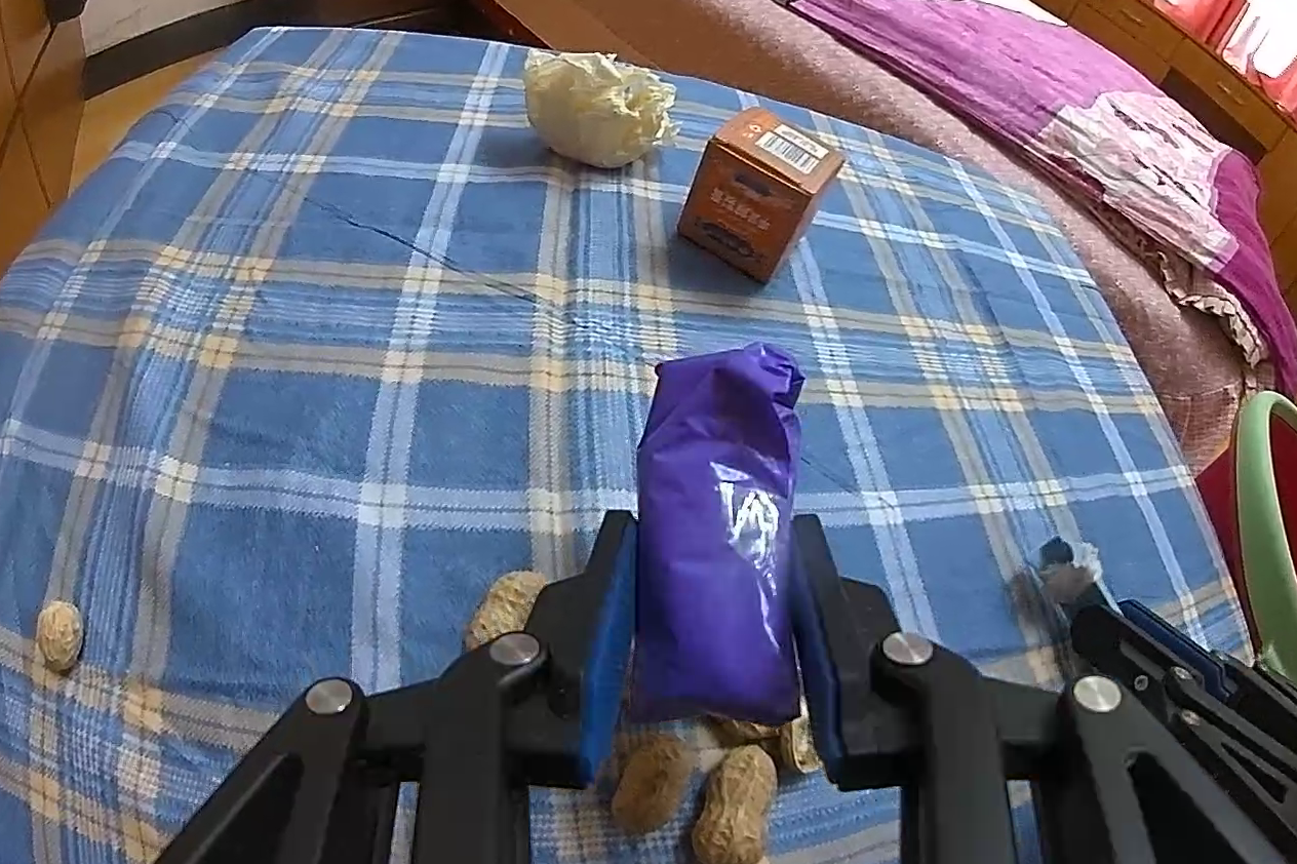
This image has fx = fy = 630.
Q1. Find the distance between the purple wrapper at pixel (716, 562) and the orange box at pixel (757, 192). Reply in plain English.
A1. The real-world distance between the purple wrapper at pixel (716, 562) and the orange box at pixel (757, 192) is approximately 6.2 inches.

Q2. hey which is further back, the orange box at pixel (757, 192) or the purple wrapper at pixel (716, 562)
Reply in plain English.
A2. Comparing the orange box at pixel (757, 192) with the purple wrapper at pixel (716, 562), the object at greater depth is the orange box.

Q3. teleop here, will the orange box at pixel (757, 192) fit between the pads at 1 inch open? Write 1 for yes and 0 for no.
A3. 0

